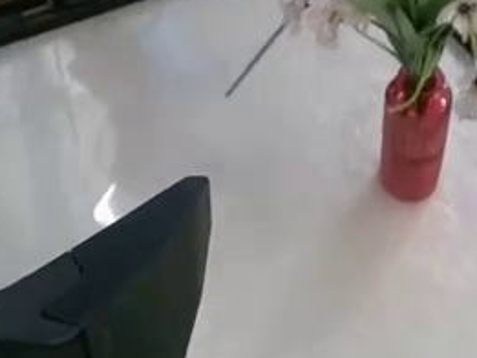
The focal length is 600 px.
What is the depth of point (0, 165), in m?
0.577
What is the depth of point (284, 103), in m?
0.606
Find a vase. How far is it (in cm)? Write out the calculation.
Location: (417, 139)
Endpoints: (383, 131), (446, 137)
Size in the image = √((446 - 383)² + (137 - 131)²) = 63 px
True size ≈ 5.0 cm
Depth = focal length × true size / size in the image = 600 × 5.0 / 63 = 47.6 cm
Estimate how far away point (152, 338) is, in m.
0.075
